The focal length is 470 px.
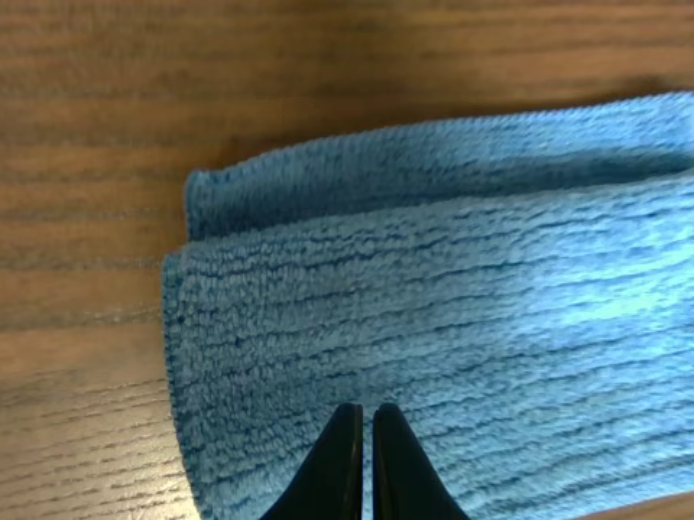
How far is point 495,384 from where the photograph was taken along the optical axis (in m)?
0.123

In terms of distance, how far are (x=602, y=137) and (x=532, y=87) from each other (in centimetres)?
2.6

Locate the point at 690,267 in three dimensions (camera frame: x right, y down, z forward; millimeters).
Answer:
(99, 2, 130)

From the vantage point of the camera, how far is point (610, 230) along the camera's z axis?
0.407 feet

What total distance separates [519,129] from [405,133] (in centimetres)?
3.5

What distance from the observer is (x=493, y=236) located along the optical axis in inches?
4.72

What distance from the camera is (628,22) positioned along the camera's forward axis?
0.148 metres

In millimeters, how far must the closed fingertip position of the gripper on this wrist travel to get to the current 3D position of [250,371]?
30

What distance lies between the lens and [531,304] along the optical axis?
124 millimetres

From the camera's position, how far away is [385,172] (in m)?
0.126

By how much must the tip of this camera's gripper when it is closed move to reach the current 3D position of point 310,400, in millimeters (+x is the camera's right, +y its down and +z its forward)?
(-12, 0, 17)

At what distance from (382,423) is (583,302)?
0.249 feet

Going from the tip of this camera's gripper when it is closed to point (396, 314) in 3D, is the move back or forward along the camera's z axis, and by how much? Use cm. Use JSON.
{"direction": "forward", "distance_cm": 2.2}

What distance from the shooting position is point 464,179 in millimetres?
130

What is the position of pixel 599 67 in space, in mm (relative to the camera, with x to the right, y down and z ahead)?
(81, -62, 147)

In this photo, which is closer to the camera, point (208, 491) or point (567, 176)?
point (208, 491)

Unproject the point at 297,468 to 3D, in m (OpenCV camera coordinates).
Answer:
(-0.012, 0.050, 0.113)

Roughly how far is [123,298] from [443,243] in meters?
0.086

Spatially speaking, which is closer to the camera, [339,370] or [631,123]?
[339,370]

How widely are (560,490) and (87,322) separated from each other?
135 mm

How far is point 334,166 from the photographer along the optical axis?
0.122 metres

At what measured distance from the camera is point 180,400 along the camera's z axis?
105mm

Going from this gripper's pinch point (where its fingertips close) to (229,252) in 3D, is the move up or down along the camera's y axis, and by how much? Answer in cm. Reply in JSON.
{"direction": "up", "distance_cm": 3.6}

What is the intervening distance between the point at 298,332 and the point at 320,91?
0.069 meters
